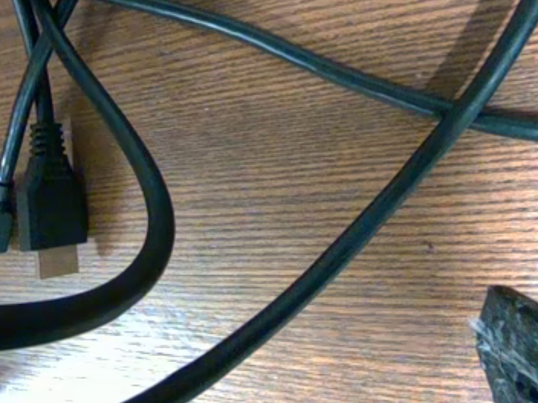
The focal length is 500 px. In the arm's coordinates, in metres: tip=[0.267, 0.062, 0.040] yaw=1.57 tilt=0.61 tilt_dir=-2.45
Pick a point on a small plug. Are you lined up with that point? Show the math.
Small plug: pixel (52, 211)
Spot straight below the gripper: (311, 265)
Gap right in the picture ≈ -0.085 m
Gap up in the picture ≈ 0.012 m
Picture right, in the arm's axes = (cos(yaw), sin(yaw)) = (cos(1.57), sin(1.57)) = (0.001, 1.000)
Picture up, in the arm's axes = (-sin(yaw), cos(yaw)) = (-1.000, 0.001)
Move = gap right * picture right + gap up * picture up = -0.085 * (0.001, 1.000) + 0.012 * (-1.000, 0.001) = (-0.012, -0.085) m
Target = tip + move = (0.267, 0.062) + (-0.012, -0.085) = (0.255, -0.023) m
Distance to move = sqrt((-0.012)^2 + (-0.085)^2) = 0.086 m
Lined up (within 0.02 m)? 0.086 >= 0.02, so no
